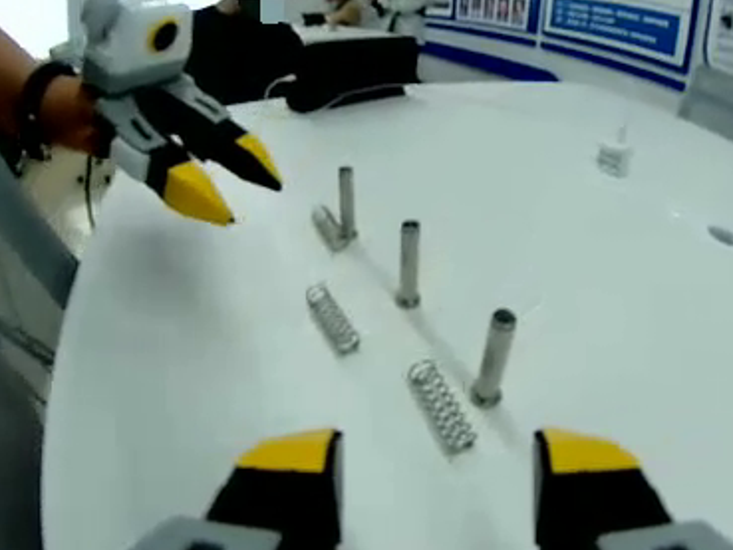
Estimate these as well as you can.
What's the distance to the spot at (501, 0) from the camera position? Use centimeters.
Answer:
About 265.2cm
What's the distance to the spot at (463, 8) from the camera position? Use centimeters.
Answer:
About 311.6cm
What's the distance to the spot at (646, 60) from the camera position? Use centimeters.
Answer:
About 171.4cm
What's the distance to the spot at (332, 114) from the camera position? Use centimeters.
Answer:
About 63.6cm
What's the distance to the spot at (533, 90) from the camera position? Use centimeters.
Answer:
About 84.0cm
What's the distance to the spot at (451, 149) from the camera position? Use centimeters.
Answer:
About 49.7cm
